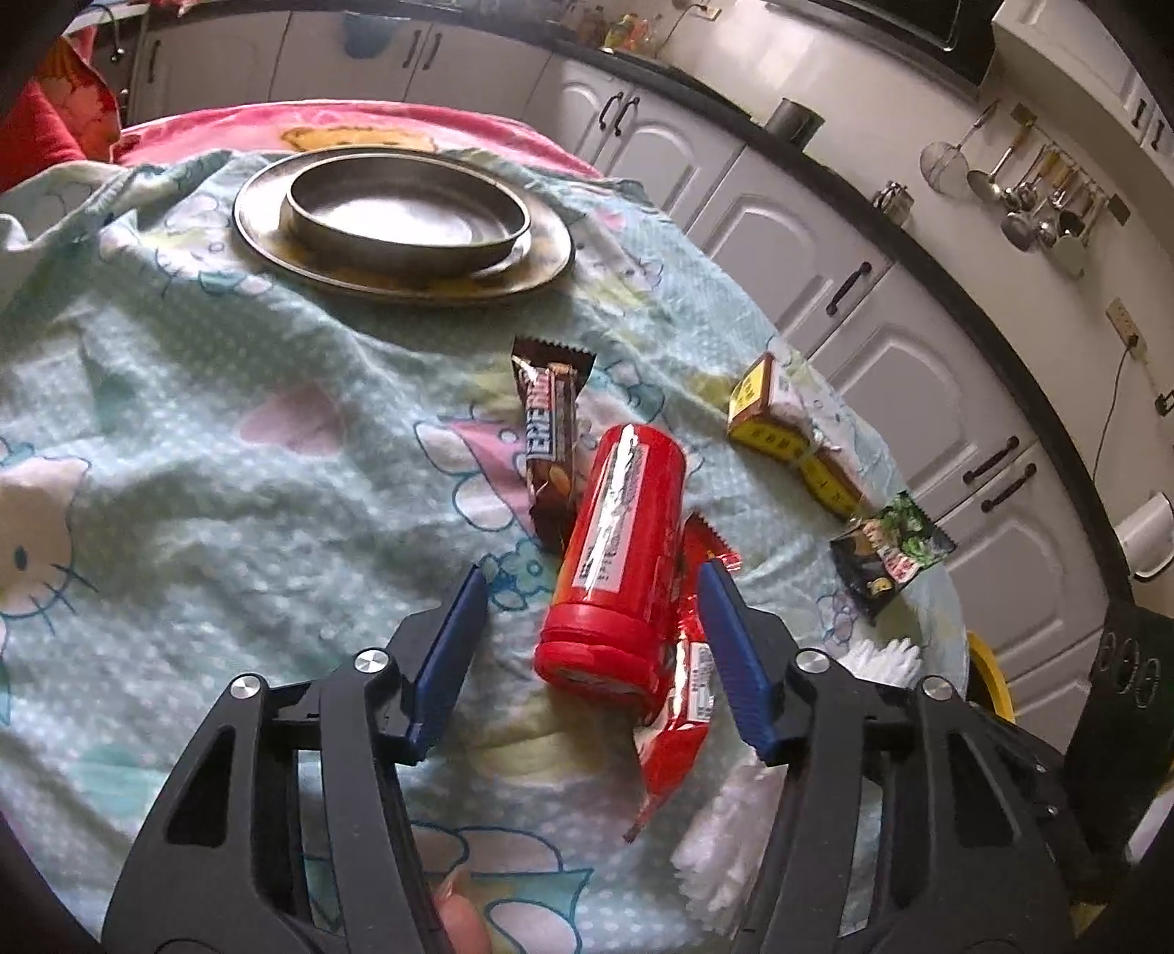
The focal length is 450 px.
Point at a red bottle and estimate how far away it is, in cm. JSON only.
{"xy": [605, 643], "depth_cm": 10.4}
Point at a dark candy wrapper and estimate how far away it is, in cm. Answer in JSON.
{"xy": [552, 372], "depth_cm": 16.8}
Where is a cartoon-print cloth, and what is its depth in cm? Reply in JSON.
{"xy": [246, 468], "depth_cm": 10.2}
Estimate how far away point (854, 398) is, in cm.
71.4
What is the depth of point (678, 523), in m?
0.144
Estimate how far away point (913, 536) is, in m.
0.208
